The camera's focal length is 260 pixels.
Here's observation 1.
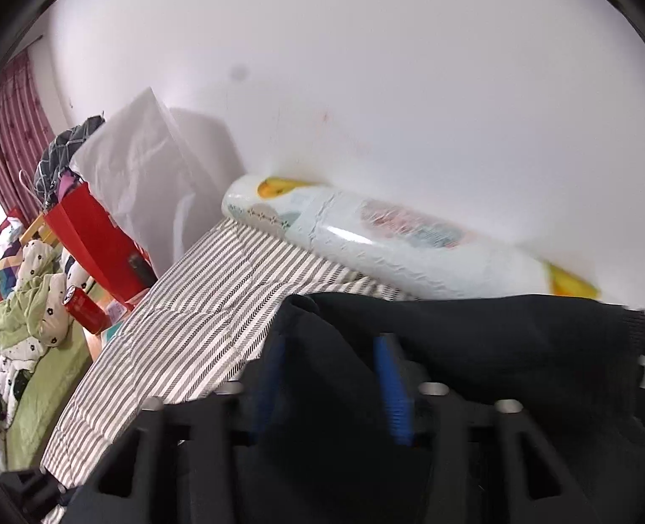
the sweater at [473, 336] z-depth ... 10.8 centimeters.
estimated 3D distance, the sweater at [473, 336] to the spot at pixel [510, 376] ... 3.0 centimeters.
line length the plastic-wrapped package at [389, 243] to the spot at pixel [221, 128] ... 20.9 centimeters.
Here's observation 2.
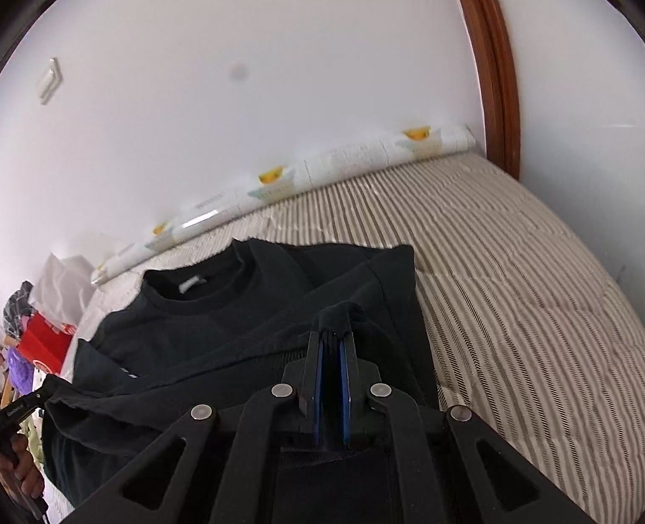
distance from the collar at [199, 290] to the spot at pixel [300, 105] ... 30.6 centimeters.
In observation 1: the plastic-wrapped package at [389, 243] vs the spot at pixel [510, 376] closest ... The spot at pixel [510, 376].
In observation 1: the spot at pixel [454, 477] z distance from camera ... 3.8 centimeters.
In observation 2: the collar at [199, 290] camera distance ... 28.7 centimeters.
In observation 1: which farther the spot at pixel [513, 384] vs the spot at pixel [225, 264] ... The spot at pixel [225, 264].
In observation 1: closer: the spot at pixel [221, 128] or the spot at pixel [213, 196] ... The spot at pixel [221, 128].
